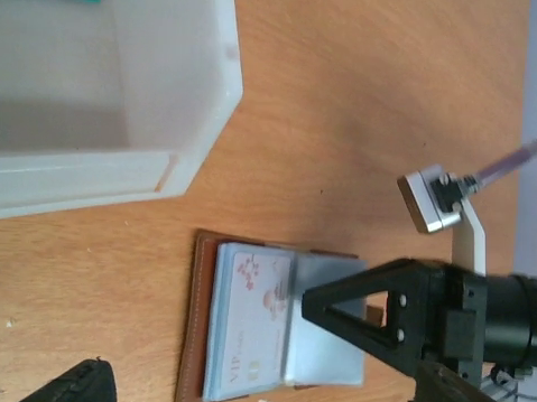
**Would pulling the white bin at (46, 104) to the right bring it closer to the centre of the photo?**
yes

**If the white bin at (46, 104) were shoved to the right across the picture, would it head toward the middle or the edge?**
the middle

